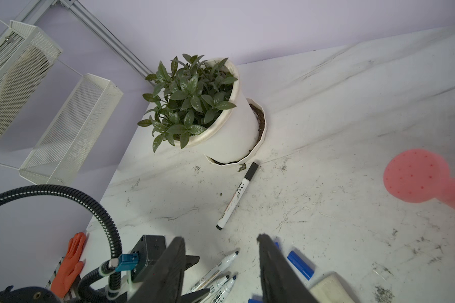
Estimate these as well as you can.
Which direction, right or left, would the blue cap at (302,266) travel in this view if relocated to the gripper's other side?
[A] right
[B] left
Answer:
[B] left
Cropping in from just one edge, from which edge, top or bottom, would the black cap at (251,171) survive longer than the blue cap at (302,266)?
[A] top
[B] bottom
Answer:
[B] bottom
